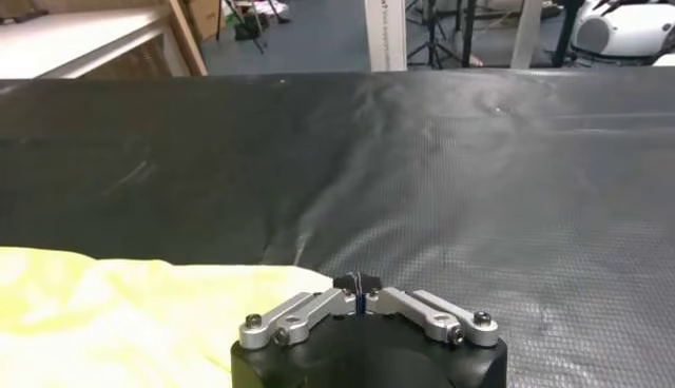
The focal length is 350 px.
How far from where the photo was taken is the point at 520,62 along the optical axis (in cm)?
127.0

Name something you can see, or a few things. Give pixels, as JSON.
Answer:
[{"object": "shirt", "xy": [127, 315]}]

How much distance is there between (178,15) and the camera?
3.666 ft

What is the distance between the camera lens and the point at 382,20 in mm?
1036

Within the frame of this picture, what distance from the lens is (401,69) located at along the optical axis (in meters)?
1.119

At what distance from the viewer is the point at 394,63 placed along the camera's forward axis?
111.7 cm

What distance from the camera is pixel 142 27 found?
1033mm

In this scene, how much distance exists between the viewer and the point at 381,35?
1.064 metres
